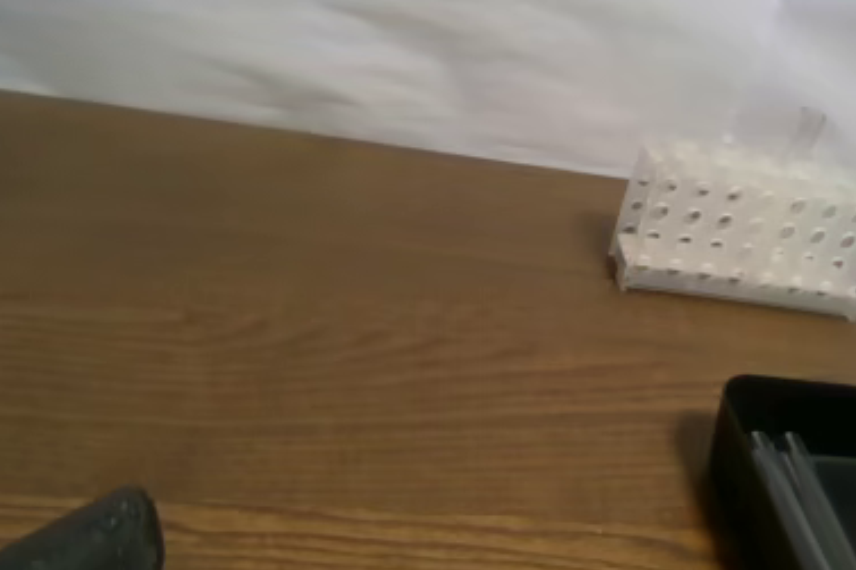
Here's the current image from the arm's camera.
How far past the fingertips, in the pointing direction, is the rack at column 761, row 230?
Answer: about 37.7 cm
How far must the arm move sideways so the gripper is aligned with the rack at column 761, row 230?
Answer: 15.2 cm right
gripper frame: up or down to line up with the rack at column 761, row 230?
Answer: down
